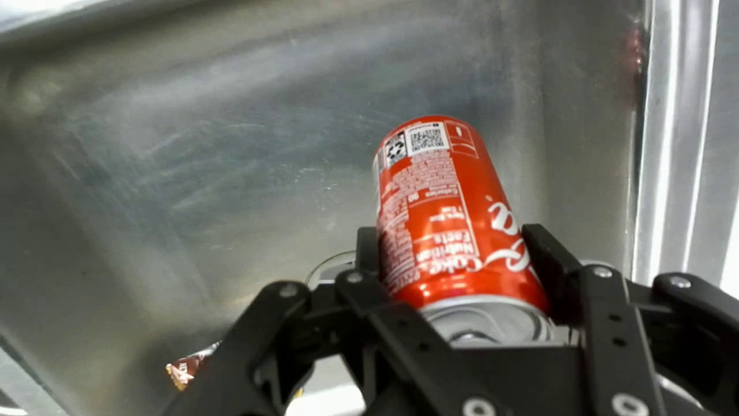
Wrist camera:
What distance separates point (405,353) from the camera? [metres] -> 0.087 m.
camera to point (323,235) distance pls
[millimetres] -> 352 mm.
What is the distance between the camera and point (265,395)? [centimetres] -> 9.0 cm.
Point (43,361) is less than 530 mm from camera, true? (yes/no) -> Yes.
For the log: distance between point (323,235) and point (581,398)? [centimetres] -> 28.3 cm.
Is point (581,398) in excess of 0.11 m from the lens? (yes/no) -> No.
